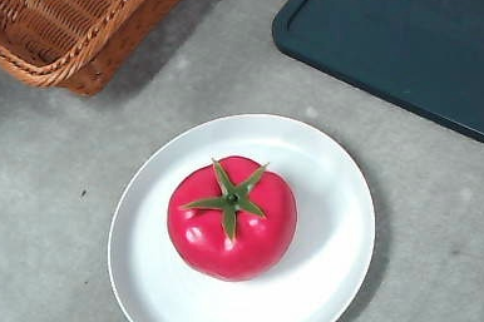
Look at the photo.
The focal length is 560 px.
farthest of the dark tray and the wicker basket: The wicker basket.
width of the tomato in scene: 7.7 cm.
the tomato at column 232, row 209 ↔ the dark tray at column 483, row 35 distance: 22.9 cm.
